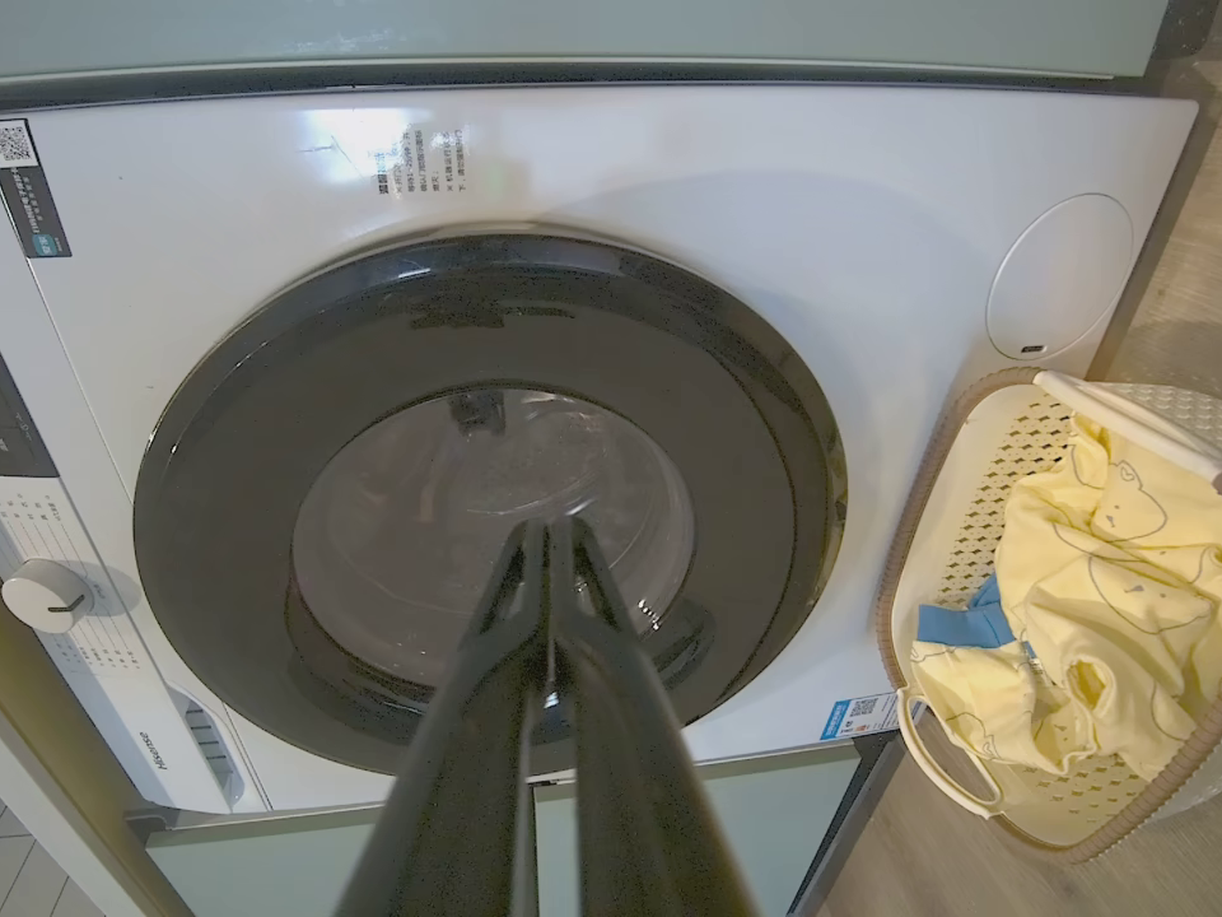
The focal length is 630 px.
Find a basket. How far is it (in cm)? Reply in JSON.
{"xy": [1002, 450], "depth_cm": 44.7}
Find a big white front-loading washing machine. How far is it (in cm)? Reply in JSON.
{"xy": [289, 335], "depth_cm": 32.2}
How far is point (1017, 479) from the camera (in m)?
0.461
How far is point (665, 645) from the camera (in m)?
0.507
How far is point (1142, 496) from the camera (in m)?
0.378
